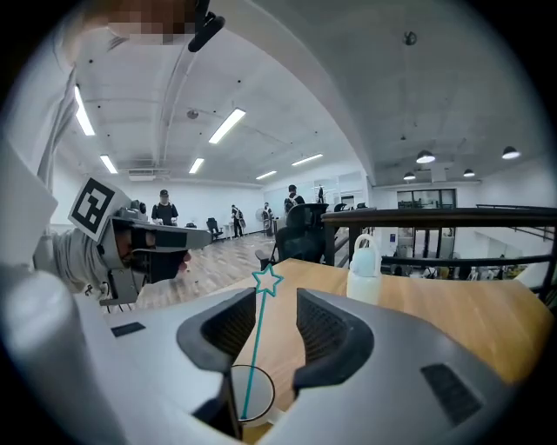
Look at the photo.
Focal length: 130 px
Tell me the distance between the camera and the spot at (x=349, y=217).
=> 2.0 feet
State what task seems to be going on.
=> Handling a star-topped wand in a cup
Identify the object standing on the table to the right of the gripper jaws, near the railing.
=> A pale bottle with a loop handle
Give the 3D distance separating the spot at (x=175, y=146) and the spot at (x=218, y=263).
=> 12.4 feet
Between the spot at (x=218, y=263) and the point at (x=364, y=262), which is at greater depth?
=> the spot at (x=218, y=263)
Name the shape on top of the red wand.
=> The wand is teal, not red; its top is a star.
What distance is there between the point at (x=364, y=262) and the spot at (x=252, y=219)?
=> 19.4 feet
